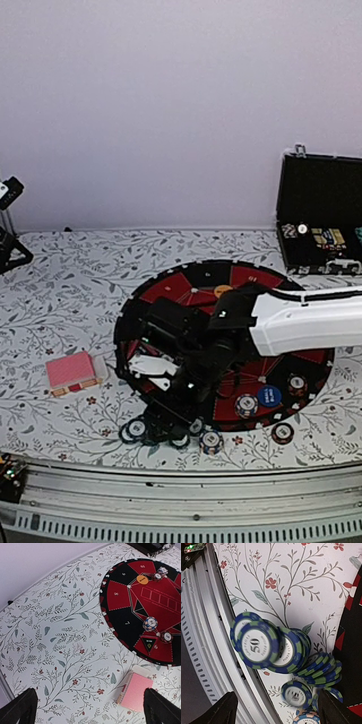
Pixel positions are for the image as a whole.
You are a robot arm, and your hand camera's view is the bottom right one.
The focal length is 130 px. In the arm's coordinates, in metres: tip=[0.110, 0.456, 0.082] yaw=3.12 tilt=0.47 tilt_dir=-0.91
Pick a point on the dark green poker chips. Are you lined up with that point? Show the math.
Dark green poker chips: pixel (255, 644)
Spot straight below the gripper: (292, 669)
Offset right in the image ~ -0.018 m
Offset up in the image ~ 0.043 m
Image right, in the arm's axes = (cos(yaw), sin(yaw)) = (cos(3.12), sin(3.12)) = (-1.000, 0.022)
Image up, in the arm's axes = (-sin(yaw), cos(yaw)) = (-0.022, -1.000)
Move = offset right * image right + offset up * image up = -0.018 * (-1.000, 0.022) + 0.043 * (-0.022, -1.000) = (0.017, -0.043) m
Target = tip + move = (0.110, 0.456) + (0.017, -0.043) = (0.127, 0.413) m
Distance to move = sqrt(0.017**2 + (-0.043)**2) = 0.046 m
Lined up (within 0.02 m)? 0.046 >= 0.02, so no
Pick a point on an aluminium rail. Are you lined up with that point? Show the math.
Aluminium rail: pixel (199, 637)
Spot straight below the gripper: (292, 669)
Offset right in the image ~ -0.164 m
Offset up in the image ~ 0.037 m
Image right, in the arm's axes = (cos(yaw), sin(yaw)) = (cos(3.12), sin(3.12)) = (-1.000, 0.022)
Image up, in the arm's axes = (-sin(yaw), cos(yaw)) = (-0.022, -1.000)
Move = offset right * image right + offset up * image up = -0.164 * (-1.000, 0.022) + 0.037 * (-0.022, -1.000) = (0.163, -0.041) m
Target = tip + move = (0.110, 0.456) + (0.163, -0.041) = (0.273, 0.415) m
Distance to move = sqrt(0.163**2 + (-0.041)**2) = 0.168 m
Lined up (within 0.02 m)? 0.168 >= 0.02, so no
